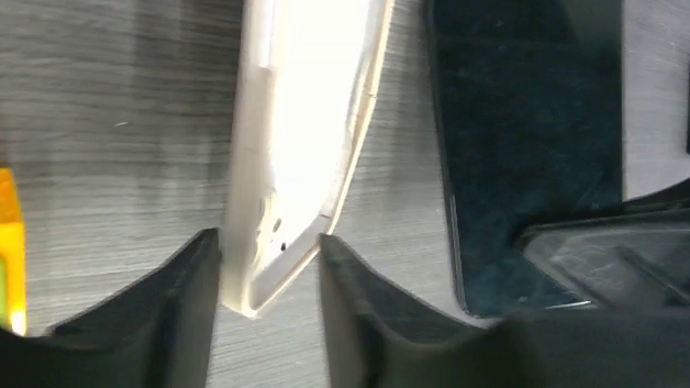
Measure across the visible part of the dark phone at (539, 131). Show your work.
Real span ≈ 7.0 cm
Endpoints: (440, 143), (621, 122)
Apparent span = √((621 − 440)² + (143 − 122)²) = 182 px
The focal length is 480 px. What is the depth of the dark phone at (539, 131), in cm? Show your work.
Distance from the camera = focal length × real span / apparent span = 480 × 7.0 / 182 = 18.5 cm
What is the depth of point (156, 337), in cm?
7.1
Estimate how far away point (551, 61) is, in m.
0.18
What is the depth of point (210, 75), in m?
0.16
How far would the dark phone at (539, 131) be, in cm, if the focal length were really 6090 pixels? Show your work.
Distance from the camera = focal length × real span / apparent span = 6090 × 7.0 / 182 = 234.2 cm
